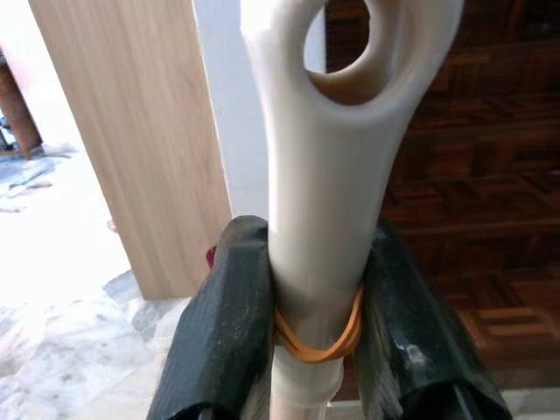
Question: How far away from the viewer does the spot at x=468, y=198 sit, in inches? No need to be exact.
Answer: 37 in.

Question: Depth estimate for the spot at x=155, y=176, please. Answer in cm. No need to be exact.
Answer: 99 cm.

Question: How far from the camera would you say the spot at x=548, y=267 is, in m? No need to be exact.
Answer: 0.90 m.

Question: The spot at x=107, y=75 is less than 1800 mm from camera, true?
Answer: Yes.

